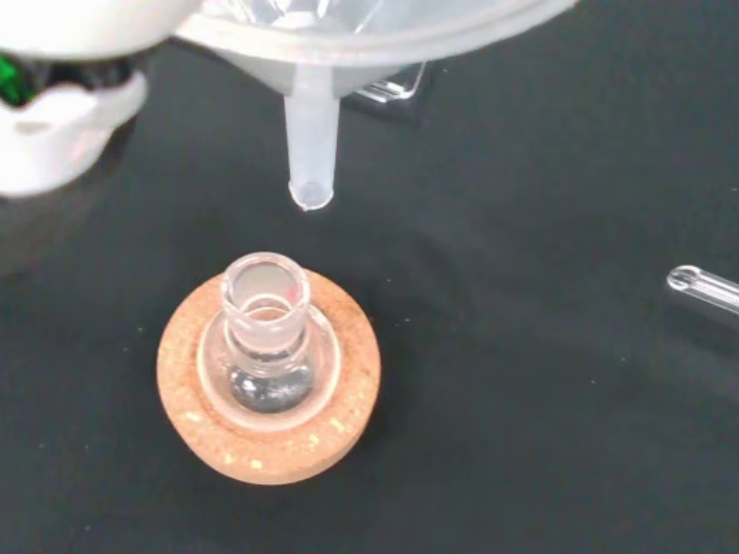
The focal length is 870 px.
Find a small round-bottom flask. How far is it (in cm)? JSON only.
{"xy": [269, 351], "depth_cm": 27.1}
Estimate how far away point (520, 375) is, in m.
0.35
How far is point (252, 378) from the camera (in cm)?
29.3
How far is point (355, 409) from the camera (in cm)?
30.7
